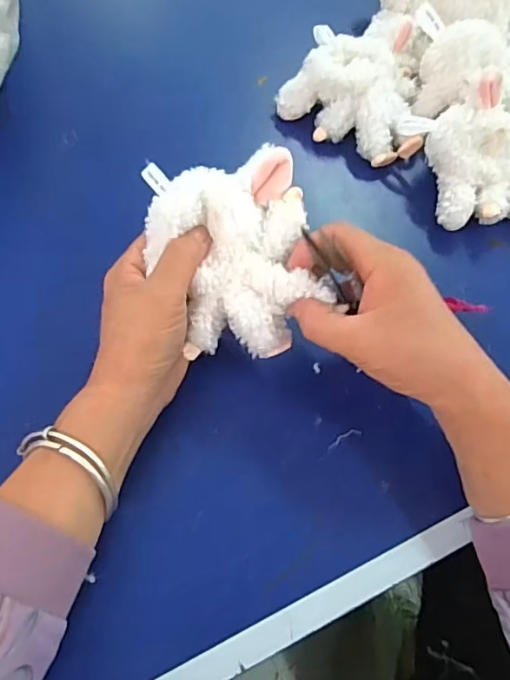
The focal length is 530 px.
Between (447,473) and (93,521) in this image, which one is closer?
(93,521)

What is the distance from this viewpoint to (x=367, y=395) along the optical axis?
1.265ft

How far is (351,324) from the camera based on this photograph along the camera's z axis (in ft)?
1.029

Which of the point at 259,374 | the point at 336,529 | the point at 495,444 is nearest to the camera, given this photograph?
the point at 495,444

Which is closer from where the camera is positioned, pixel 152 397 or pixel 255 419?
pixel 152 397

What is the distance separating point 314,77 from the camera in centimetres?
46.6

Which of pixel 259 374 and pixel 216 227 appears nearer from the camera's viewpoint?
pixel 216 227

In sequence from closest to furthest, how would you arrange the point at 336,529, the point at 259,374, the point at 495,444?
the point at 495,444 → the point at 336,529 → the point at 259,374

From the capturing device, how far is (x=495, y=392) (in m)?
0.304

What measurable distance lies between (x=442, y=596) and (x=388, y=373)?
29.1 cm

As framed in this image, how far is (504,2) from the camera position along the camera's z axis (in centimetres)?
47.7

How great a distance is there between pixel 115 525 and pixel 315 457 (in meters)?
0.138

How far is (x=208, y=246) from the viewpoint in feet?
1.114

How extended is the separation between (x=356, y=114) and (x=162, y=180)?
0.683ft

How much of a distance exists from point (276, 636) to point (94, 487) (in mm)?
140

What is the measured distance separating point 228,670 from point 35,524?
0.141m

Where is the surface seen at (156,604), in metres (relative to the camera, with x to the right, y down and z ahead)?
(-0.060, 0.162, 0.325)

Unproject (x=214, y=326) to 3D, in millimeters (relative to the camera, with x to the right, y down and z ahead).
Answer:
(-26, -9, 343)

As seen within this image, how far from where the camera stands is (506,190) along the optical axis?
16.96 inches

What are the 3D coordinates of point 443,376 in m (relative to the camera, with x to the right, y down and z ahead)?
(0.107, 0.021, 0.305)

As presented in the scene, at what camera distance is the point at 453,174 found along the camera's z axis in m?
0.434

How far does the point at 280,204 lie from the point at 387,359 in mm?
118

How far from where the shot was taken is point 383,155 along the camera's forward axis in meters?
0.464
